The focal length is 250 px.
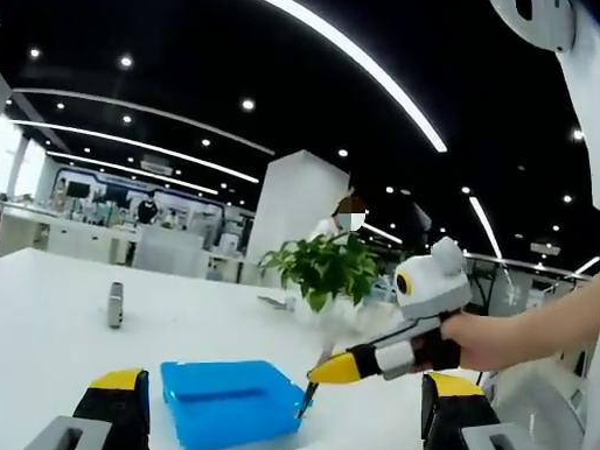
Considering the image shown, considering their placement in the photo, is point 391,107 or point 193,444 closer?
point 193,444

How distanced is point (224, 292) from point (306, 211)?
2.16 m

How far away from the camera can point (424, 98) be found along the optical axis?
5.778 feet

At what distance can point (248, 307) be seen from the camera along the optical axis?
83.0 centimetres

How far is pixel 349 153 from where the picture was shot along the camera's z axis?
326.8 centimetres

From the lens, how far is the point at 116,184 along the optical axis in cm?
400.6

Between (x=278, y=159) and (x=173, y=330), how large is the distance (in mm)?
3456

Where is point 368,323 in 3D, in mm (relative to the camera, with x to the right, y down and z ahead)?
(222, 309, 720)

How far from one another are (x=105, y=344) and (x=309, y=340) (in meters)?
0.51

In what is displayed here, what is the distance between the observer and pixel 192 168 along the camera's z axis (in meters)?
4.80

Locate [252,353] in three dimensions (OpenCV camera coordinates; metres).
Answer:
(-0.099, 0.270, 0.462)

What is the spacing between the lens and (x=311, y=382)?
0.20m

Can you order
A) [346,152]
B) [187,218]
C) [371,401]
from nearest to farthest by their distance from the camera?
[371,401] → [346,152] → [187,218]

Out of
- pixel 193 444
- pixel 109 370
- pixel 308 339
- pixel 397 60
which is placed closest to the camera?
pixel 193 444

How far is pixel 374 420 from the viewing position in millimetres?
283

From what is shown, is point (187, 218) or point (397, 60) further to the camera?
point (187, 218)

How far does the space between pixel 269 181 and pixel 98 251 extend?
2.50 meters

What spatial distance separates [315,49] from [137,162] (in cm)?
441.0

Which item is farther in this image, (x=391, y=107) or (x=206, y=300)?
(x=391, y=107)

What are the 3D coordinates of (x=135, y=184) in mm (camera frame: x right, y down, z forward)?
(-3381, -950, 4281)

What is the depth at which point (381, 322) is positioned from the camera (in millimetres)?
670

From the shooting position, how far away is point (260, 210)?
11.686 feet

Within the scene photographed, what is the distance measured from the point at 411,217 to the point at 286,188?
1.79 metres
